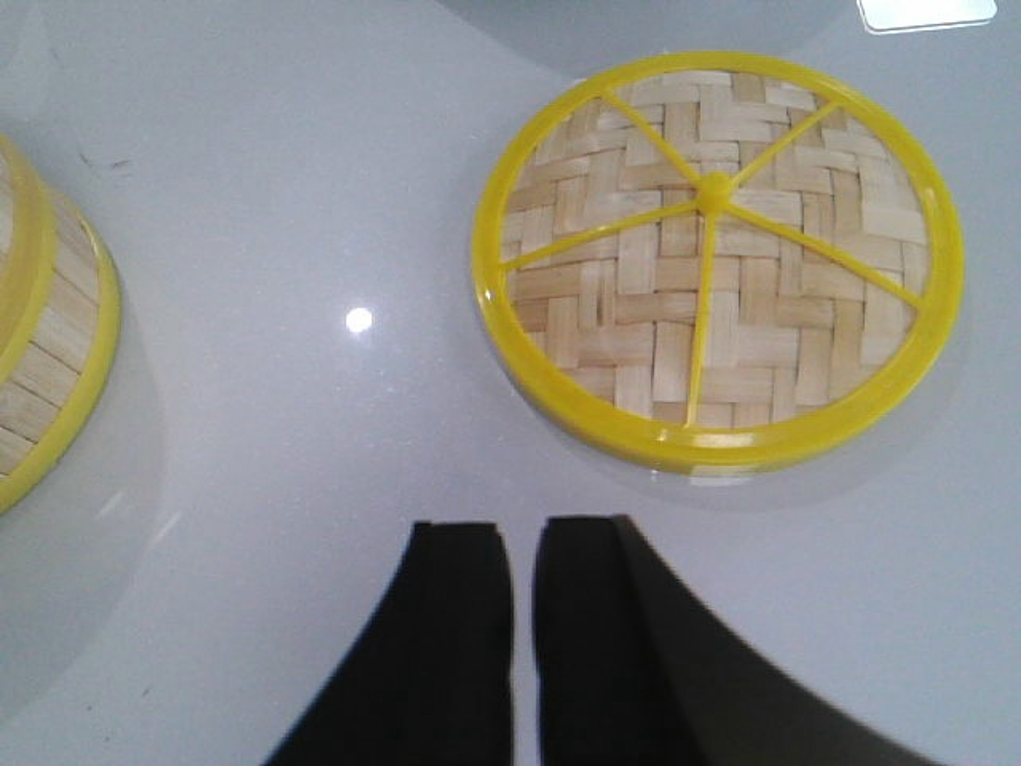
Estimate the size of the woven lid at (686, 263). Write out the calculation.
True size ~ 21.5 cm
Edge pixels: (474, 263), (961, 263)
Size in pixels = 961 - 474 = 487 px
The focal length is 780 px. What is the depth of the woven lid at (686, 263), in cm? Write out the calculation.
Distance from the camera = focal length * true size / size in pixels = 780 * 21.5 / 487 = 34.4 cm
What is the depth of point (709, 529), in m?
0.328
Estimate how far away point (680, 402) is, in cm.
32.6
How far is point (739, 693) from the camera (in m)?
0.073
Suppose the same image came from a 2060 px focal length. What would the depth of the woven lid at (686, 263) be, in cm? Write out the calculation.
Distance from the camera = focal length * true size / size in pixels = 2060 * 21.5 / 487 = 90.9 cm
